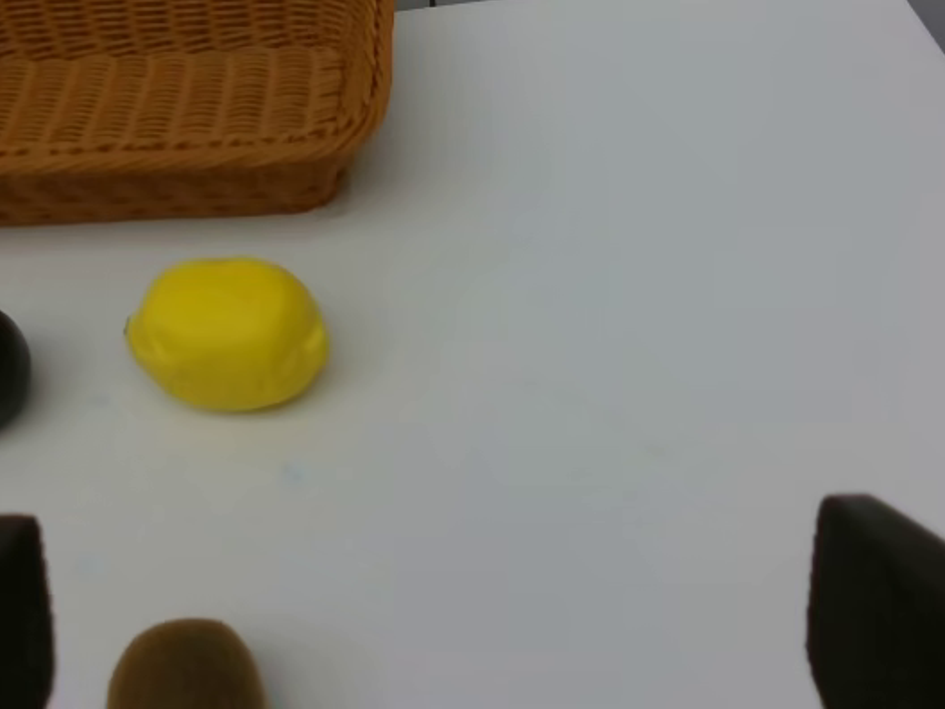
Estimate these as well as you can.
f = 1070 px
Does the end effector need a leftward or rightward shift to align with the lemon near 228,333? left
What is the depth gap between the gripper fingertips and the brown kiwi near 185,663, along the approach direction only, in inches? 6.9 in
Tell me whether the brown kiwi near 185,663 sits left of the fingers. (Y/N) Y
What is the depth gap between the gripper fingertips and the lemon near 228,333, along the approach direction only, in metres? 0.297 m
